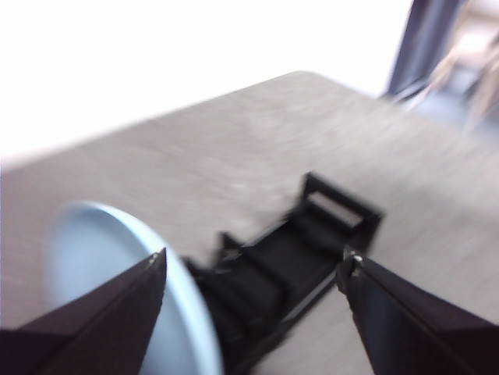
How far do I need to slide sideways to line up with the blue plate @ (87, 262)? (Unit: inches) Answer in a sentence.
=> The off-center distance of the blue plate @ (87, 262) from the gripper centerline is 5.7 in left.
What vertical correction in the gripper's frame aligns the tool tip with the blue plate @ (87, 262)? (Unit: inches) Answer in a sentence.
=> In the gripper's own frame, the vertical correction needed to align with the blue plate @ (87, 262) is 3.8 in down.
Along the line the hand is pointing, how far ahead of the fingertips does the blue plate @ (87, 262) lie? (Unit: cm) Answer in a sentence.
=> The along-axis distance from the fingertips to the blue plate @ (87, 262) works out to 15.0 cm.
